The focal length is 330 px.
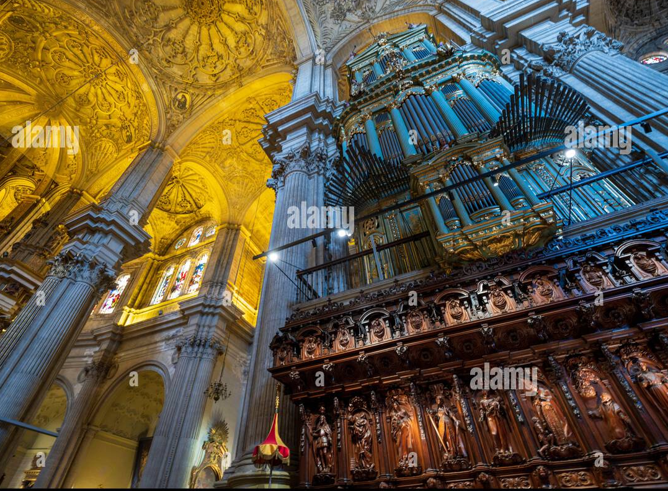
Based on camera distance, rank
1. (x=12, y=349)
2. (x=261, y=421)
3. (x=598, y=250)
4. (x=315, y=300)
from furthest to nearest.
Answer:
1. (x=12, y=349)
2. (x=315, y=300)
3. (x=261, y=421)
4. (x=598, y=250)

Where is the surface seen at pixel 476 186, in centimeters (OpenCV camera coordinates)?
(187, -78, 452)

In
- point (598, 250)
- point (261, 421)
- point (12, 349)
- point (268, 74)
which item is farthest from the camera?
point (268, 74)

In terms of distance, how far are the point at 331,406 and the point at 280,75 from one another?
38.6 feet

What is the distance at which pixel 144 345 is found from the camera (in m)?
11.8

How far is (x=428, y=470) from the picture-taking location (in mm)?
2808

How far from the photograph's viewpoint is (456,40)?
394 inches

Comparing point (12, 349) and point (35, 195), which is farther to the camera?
point (35, 195)

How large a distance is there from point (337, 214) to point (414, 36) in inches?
282

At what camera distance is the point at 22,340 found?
20.9 feet

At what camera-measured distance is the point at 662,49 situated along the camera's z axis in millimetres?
10303

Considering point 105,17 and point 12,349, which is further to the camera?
point 105,17

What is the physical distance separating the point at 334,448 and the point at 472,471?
125 centimetres

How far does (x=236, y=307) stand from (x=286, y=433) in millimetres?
9367

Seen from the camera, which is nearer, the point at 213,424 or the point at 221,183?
the point at 213,424

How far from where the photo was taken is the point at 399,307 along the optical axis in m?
3.58

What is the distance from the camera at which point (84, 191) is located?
12.5 meters

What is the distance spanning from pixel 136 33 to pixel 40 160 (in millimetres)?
7042

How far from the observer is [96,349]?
12165mm

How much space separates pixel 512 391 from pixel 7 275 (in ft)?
46.6

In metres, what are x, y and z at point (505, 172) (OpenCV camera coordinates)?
(2.29, -0.97, 4.58)

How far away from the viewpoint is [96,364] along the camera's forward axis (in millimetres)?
11406

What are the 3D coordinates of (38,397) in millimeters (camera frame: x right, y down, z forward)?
(-5738, 2953, 6211)
